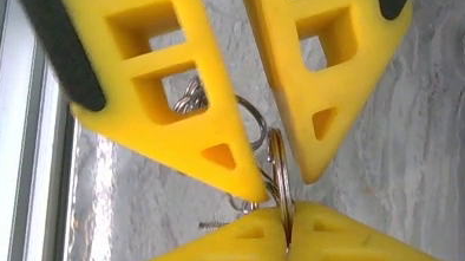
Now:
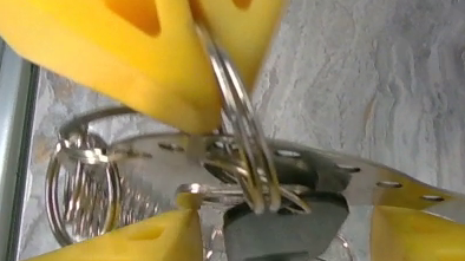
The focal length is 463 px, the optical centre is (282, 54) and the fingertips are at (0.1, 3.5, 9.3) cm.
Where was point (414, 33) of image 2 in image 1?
[422, 14]
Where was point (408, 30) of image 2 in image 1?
[417, 10]
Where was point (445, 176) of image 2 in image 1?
[431, 147]
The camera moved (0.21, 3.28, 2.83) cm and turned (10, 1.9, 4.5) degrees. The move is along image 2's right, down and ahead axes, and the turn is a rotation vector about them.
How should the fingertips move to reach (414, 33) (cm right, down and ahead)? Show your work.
Match in image 1: (422, 14)
Lens distortion: small
With the camera's turn undone = (422, 14) rotated by (-10, -1.9, -4.5) degrees = (405, 85)
Parallax in y = 85 - 33 = 52 px
Pixels from centre = 85 - 54 = 31 px
Depth = (focal length · move down - pixels from centre · move ahead) / parallax = (463 · 3.28 - 31 · 2.83) / 52 = (1518.64 - 87.73) / 52 = 1430.91 / 52 = 27.5 cm
Right of the camera = (x - centre x) · depth / focal length = (414 - 282) · 27.5 / 463 = 7.8 cm
Down from the camera = (y - centre y) · depth / focal length = (33 - 54) · 27.5 / 463 = -1.2 cm
Offset = (right, down, depth) - fingertips = (7.8, -1.2, 27.5) - (0.1, 3.5, 9.3) = (7.7, -4.7, 18.2) cm
Would the fingertips close on that exact spot? no
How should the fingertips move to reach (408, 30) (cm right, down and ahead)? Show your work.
Match in image 1: (417, 10)
Lens distortion: small
With the camera's turn undone = (417, 10) rotated by (-10, -1.9, -4.5) degrees = (399, 81)
Parallax in y = 81 - 30 = 51 px
Pixels from centre = 81 - 54 = 27 px
Depth = (focal length · move down - pixels from centre · move ahead) / parallax = (463 · 3.28 - 27 · 2.83) / 51 = (1518.64 - 76.41) / 51 = 1442.23 / 51 = 28.3 cm
Right of the camera = (x - centre x) · depth / focal length = (408 - 282) · 28.3 / 463 = 7.7 cm
Down from the camera = (y - centre y) · depth / focal length = (30 - 54) · 28.3 / 463 = -1.5 cm
Offset = (right, down, depth) - fingertips = (7.7, -1.5, 28.3) - (0.1, 3.5, 9.3) = (7.6, -5.0, 19.0) cm
Would the fingertips close on that exact spot? no
